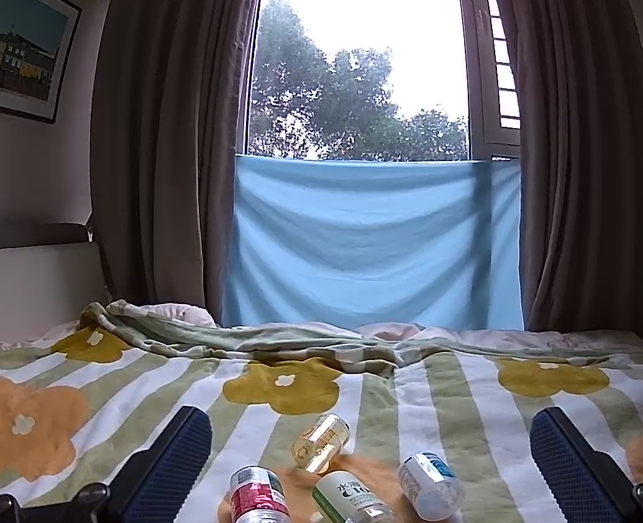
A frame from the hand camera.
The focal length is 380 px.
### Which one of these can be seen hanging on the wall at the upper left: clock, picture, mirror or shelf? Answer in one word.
Picture

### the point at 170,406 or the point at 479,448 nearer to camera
the point at 479,448

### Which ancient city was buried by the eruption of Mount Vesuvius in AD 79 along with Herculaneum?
Pompeii was buried along with Herculaneum by the eruption of Mount Vesuvius in AD 79.

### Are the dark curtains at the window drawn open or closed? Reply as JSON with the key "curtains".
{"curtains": "open"}

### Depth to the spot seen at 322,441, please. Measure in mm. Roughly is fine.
482 mm

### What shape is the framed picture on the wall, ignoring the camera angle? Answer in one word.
Rectangular

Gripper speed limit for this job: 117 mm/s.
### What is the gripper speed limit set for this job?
The gripper speed limit is 117 mm/s.

